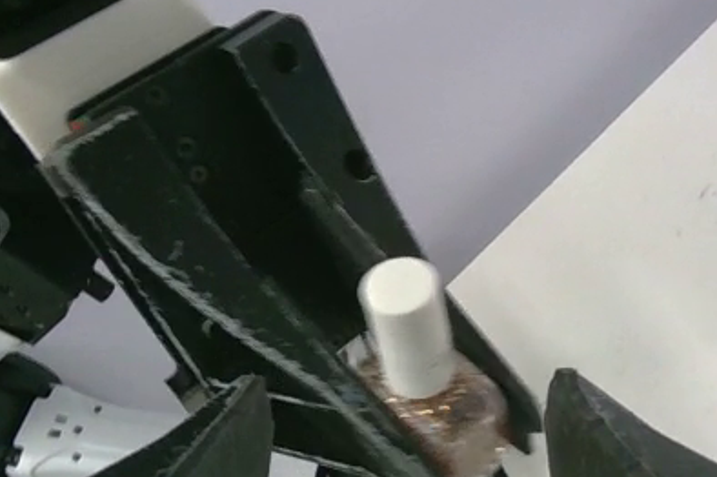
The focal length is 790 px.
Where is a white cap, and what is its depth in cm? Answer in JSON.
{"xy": [401, 294], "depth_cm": 15.7}
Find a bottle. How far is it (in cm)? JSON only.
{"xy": [439, 394], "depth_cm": 17.7}
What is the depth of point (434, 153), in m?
0.76
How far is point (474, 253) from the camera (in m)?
0.83
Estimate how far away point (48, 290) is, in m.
0.31
